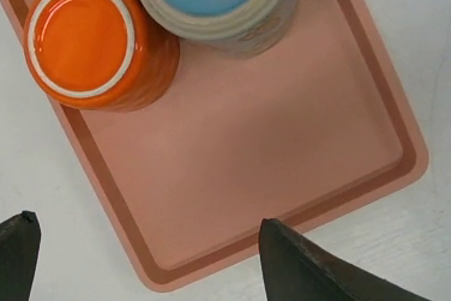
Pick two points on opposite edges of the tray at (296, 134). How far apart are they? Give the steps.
Actual size: about 22.7 cm
Opposite edges: (83, 164), (372, 22)
Size in the image = sqrt((372 - 83)^2 + (164 - 22)^2) = 322 px
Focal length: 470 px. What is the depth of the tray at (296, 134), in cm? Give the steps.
Depth = focal length * actual size / size in the image = 470 * 22.7 / 322 = 33.1 cm
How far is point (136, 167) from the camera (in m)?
0.378
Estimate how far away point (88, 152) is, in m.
0.370
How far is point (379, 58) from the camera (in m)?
0.304
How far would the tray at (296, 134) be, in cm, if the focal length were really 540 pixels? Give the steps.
Depth = focal length * actual size / size in the image = 540 * 22.7 / 322 = 38.1 cm
